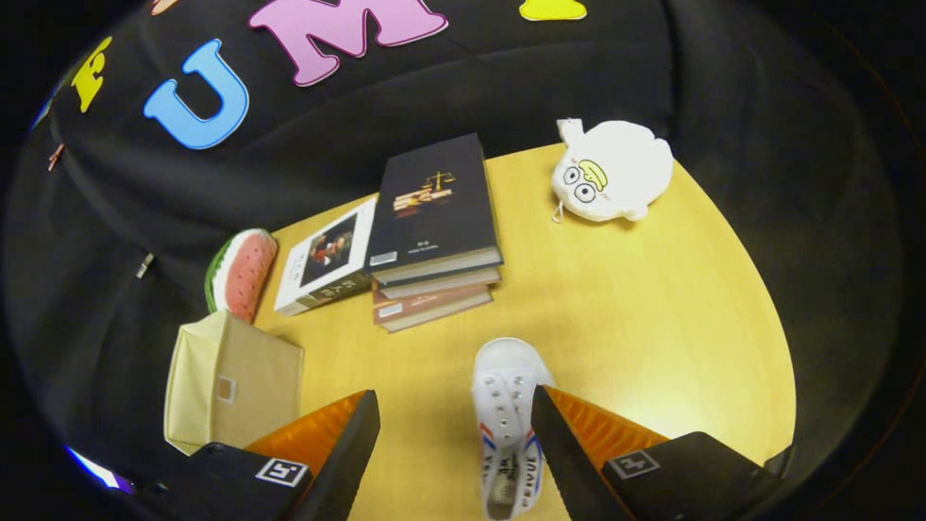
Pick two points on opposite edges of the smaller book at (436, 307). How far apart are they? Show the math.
Actual span ≈ 14.0 cm
Edge pixels: (373, 309), (473, 307)
Span in the image = √((473 - 373)² + (309 - 307)²) = 100 px
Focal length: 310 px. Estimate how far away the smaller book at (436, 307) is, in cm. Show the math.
Distance = focal length × actual span / span in the image = 310 × 14.0 / 100 = 43.4 cm
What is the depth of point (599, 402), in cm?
28.3
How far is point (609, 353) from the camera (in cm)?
31.2
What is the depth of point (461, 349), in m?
0.39
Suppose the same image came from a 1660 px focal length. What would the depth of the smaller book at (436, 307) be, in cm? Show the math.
Distance = focal length × actual span / span in the image = 1660 × 14.0 / 100 = 232.4 cm
